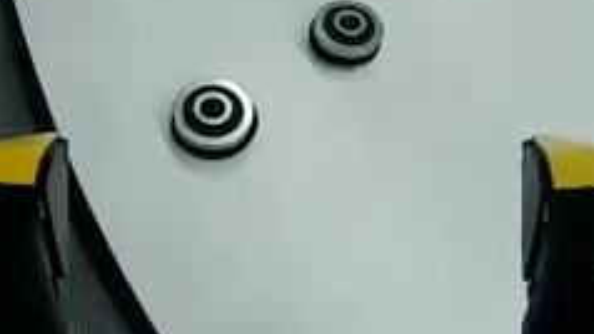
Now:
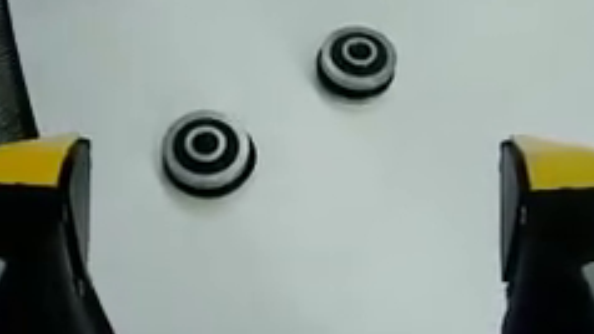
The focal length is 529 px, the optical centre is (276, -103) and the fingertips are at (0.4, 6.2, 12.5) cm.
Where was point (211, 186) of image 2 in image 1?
[218, 148]
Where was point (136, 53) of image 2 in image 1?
[135, 24]
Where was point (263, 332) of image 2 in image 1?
[273, 285]
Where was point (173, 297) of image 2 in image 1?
[187, 254]
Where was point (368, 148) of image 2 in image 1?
[361, 115]
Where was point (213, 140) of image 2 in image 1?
[219, 105]
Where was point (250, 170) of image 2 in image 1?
[254, 134]
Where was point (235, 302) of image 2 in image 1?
[246, 257]
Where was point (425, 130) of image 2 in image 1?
[415, 99]
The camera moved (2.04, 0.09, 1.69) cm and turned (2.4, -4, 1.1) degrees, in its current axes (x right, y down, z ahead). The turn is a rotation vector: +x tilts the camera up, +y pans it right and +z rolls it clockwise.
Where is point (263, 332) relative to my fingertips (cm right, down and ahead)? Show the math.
In image 1: (273, 285)
Lens distortion: too large to triangulate
Estimated depth ≈ 16.7 cm
Right of the camera ≈ -0.6 cm
Down from the camera ≈ 18.4 cm
Offset = (right, down, depth) − fingertips = (-0.6, 18.4, 16.7) − (0.4, 6.2, 12.5) = (-1.0, 12.2, 4.2) cm
Between the fingers? no
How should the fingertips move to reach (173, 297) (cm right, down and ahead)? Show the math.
In image 1: (187, 254)
Lens distortion: too large to triangulate
Estimated depth ≈ 17.8 cm
Right of the camera ≈ -4.5 cm
Down from the camera ≈ 17.4 cm
Offset = (right, down, depth) − fingertips = (-4.5, 17.4, 17.8) − (0.4, 6.2, 12.5) = (-4.9, 11.2, 5.3) cm
Between the fingers? no
